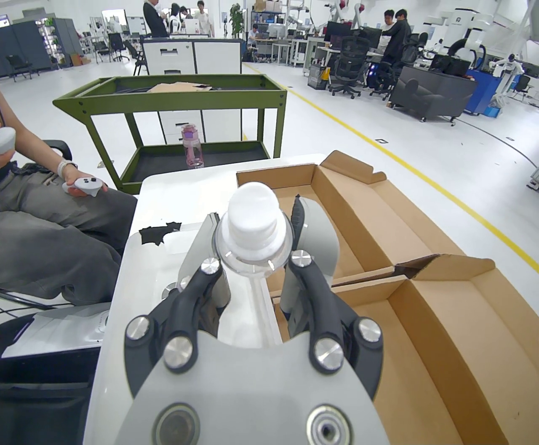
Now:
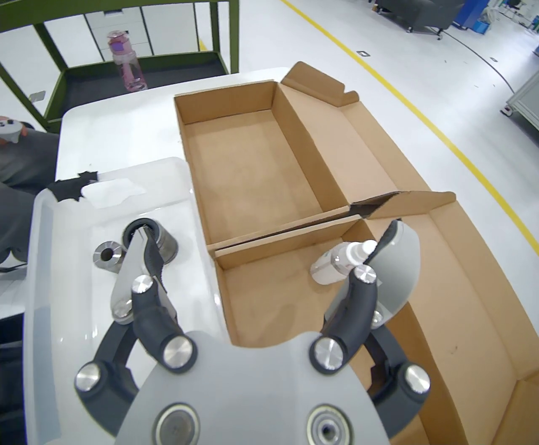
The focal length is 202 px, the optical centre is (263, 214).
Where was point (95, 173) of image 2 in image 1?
[179, 224]
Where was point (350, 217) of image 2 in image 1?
[396, 277]
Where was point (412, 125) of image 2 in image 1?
[438, 201]
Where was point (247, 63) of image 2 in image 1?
[284, 150]
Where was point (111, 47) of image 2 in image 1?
[184, 135]
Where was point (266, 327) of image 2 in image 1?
hidden
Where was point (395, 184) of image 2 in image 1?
[432, 251]
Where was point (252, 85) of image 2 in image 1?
[297, 166]
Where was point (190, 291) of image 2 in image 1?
[240, 342]
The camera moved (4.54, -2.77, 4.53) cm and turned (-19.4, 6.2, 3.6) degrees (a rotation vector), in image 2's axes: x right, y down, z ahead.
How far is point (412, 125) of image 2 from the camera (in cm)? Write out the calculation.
Match in image 1: (438, 201)
Lens distortion: too large to triangulate
Depth ≈ 147.8 cm
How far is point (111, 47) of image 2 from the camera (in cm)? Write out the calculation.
Match in image 1: (184, 135)
Lens distortion: too large to triangulate
Depth ≈ 58.4 cm
